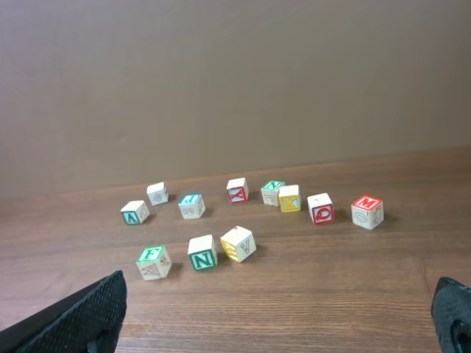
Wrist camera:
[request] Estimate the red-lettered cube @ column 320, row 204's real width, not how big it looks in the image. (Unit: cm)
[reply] 3.4 cm
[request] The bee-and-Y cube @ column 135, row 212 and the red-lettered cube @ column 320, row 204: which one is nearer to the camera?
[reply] the red-lettered cube
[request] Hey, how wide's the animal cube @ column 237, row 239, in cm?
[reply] 4.3 cm
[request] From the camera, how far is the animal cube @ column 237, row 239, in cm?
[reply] 39.9 cm
